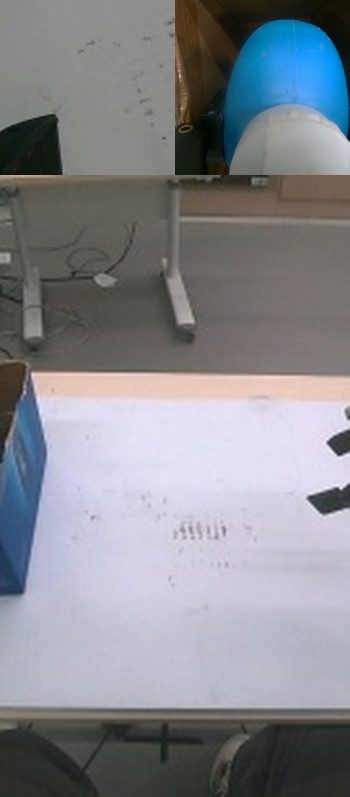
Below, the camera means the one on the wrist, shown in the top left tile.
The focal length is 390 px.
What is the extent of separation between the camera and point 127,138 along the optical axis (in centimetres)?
28.0

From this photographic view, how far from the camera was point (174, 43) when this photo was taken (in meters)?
0.305

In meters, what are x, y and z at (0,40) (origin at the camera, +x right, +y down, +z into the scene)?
(-0.066, -0.037, 0.342)

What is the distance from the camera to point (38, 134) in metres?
0.091

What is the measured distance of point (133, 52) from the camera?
310 mm

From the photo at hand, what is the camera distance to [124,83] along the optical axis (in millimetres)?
300

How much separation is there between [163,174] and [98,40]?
12.1 centimetres

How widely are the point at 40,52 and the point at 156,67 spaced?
9.3 cm

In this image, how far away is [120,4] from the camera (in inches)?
13.07

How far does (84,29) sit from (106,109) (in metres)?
0.074

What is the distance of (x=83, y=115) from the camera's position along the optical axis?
29.7 centimetres

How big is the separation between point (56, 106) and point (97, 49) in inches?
2.19

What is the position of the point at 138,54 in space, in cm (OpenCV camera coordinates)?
(4.0, -2.6, 30.8)

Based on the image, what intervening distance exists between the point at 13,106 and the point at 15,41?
0.056 meters

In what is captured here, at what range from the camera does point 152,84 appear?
294 mm

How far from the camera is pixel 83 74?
311mm

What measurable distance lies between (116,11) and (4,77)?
0.103m

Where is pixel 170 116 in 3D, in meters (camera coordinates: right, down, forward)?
(0.060, 0.021, 0.279)
